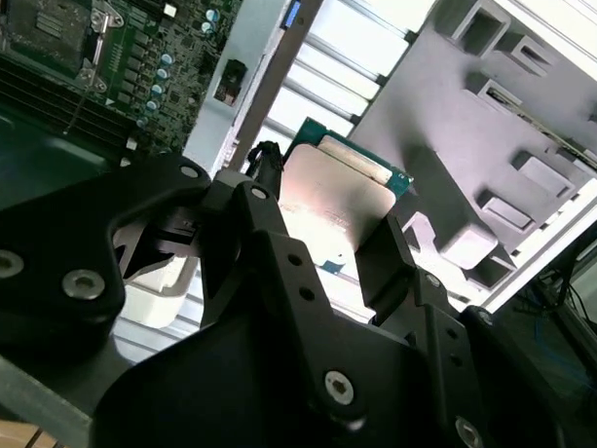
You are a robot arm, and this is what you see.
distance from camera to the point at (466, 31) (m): 0.292
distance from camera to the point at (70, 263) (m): 0.065
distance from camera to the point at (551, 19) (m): 0.298
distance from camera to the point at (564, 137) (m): 0.343
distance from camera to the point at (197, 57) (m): 0.307
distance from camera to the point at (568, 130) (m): 0.339
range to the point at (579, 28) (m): 0.300
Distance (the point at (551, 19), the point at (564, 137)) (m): 0.102
